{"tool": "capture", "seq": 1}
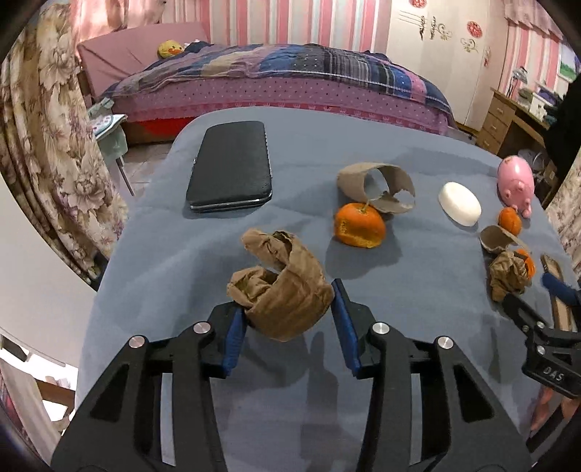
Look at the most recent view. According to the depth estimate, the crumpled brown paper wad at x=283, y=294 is 10 centimeters from the camera.
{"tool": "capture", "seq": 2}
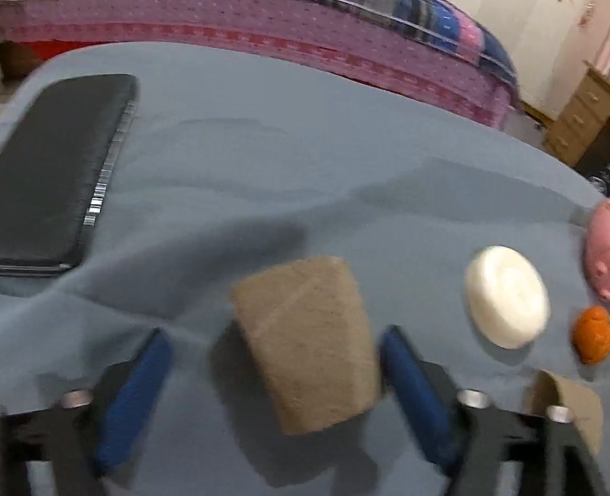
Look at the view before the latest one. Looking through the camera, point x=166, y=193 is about 21 centimeters away.
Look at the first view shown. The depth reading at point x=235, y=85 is 93 centimeters.
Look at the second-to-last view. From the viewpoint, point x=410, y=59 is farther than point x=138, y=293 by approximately 142 centimeters.
